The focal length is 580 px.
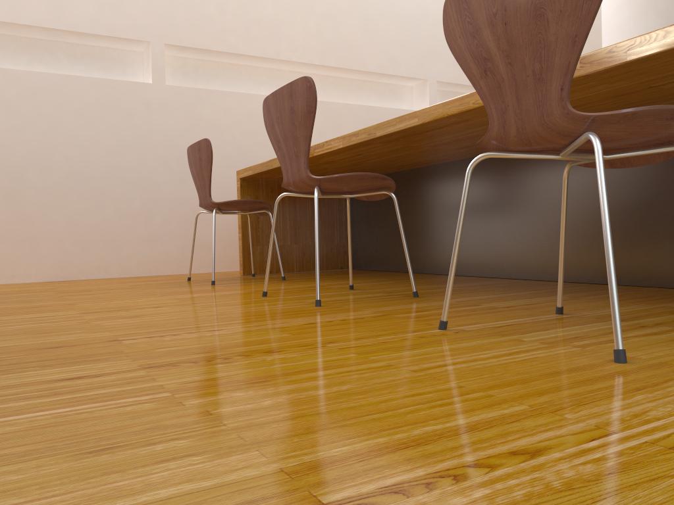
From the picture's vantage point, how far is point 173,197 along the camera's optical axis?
373cm

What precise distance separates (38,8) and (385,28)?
7.94 ft

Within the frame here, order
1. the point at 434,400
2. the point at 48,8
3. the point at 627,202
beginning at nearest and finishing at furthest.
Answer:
the point at 434,400
the point at 627,202
the point at 48,8

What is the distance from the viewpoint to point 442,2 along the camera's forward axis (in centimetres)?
481

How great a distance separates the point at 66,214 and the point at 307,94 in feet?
7.42

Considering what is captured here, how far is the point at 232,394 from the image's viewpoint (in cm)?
76

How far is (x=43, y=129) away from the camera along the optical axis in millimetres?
3362

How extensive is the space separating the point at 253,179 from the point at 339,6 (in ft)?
5.78

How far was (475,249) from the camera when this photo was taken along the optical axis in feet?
8.92

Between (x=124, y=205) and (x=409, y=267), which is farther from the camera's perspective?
(x=124, y=205)

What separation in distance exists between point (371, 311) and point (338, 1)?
3.41m

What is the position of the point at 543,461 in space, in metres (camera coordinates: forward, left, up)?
(0.50, -0.18, -0.18)

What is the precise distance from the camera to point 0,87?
3.25 m

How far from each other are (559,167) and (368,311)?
1.18m

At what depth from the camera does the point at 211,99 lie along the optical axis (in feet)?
12.6

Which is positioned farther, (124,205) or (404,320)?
(124,205)

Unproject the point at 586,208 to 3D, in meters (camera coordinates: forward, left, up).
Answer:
(2.20, -0.94, 0.16)

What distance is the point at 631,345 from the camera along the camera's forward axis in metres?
1.00

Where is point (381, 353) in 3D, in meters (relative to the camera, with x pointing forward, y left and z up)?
(1.00, -0.08, -0.17)

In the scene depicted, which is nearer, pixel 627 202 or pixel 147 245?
pixel 627 202

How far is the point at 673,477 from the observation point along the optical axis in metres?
0.46

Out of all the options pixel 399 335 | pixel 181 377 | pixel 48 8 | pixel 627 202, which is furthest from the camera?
pixel 48 8

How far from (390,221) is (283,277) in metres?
0.77
